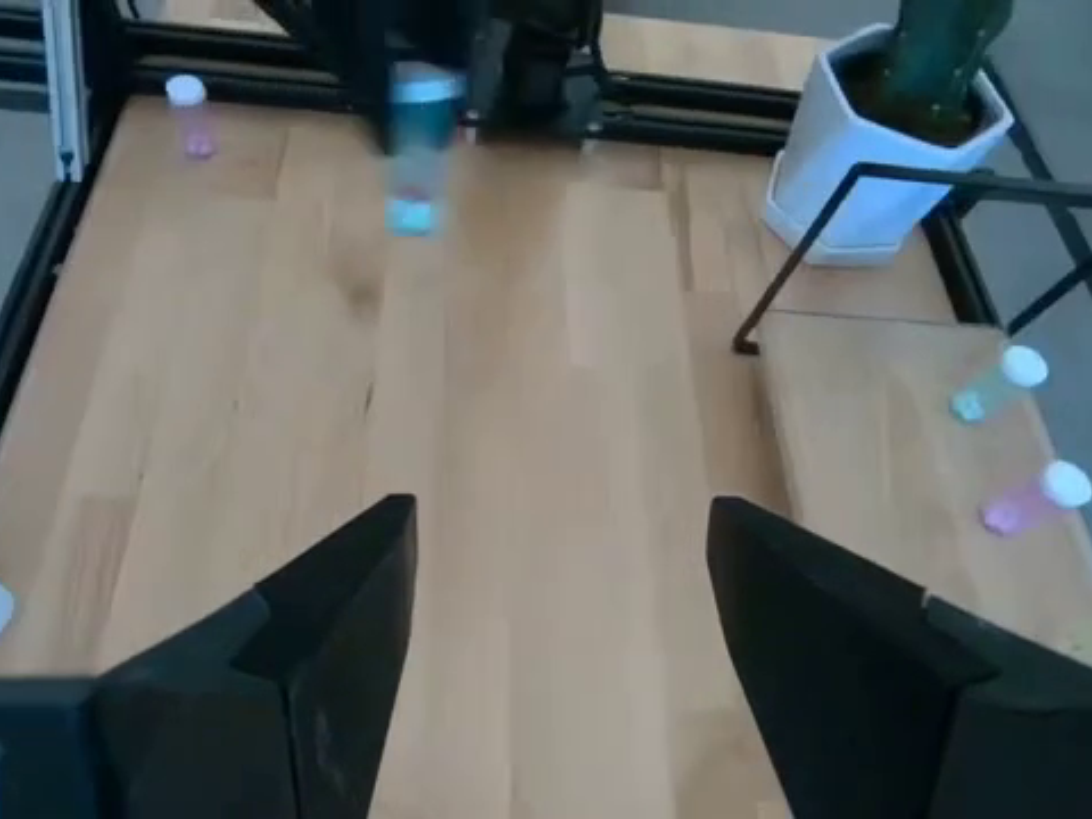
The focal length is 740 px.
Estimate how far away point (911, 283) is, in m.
0.629
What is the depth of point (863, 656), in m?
0.069
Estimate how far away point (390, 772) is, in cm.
40.4
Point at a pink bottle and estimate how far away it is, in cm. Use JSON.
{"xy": [1056, 490], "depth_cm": 41.9}
